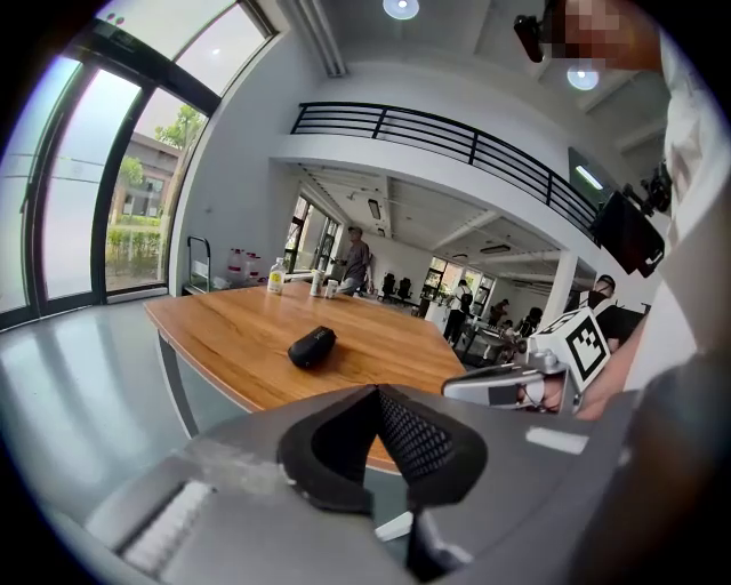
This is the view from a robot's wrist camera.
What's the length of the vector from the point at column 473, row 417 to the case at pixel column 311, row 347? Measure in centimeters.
Around 35.7 centimeters, point to point.
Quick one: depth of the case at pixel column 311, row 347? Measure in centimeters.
About 36.6 centimeters from the camera.
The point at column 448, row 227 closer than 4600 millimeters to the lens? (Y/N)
Y.
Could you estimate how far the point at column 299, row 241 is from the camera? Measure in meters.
I'd estimate 4.186 meters.
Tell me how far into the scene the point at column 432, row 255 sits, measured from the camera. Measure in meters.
5.487 meters.
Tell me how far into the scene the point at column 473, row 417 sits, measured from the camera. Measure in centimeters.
6.2 centimeters or so.
